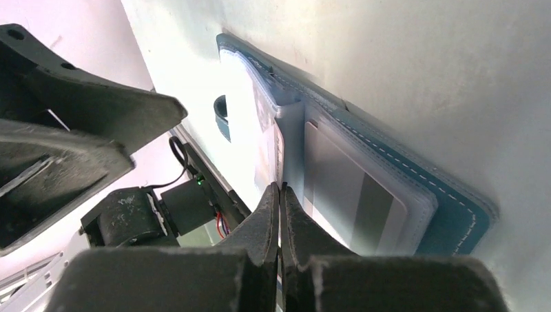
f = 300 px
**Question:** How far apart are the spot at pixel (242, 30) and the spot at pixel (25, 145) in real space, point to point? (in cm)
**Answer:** 11.1 cm

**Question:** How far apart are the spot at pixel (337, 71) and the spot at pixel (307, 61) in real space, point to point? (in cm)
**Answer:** 1.7 cm

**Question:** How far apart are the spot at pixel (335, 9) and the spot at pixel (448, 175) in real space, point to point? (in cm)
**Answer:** 5.9 cm

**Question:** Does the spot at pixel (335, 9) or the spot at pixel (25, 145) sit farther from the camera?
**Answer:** the spot at pixel (25, 145)

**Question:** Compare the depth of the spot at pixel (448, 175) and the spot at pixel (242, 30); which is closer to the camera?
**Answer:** the spot at pixel (448, 175)

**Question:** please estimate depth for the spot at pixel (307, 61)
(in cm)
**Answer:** 11.4 cm

